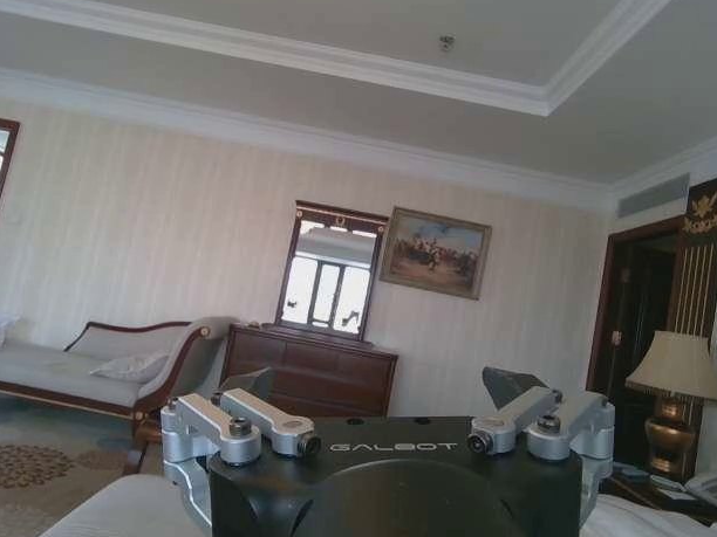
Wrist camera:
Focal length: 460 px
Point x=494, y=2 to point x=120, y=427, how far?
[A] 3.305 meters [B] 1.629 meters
A
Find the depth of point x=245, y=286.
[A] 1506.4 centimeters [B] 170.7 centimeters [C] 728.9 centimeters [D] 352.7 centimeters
D
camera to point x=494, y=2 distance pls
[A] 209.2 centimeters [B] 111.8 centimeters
A
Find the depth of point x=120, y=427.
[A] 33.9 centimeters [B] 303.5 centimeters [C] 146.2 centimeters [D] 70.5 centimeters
B
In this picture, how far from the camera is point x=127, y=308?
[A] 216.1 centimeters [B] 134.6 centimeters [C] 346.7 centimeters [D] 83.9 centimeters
C
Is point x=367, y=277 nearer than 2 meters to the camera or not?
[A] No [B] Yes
A
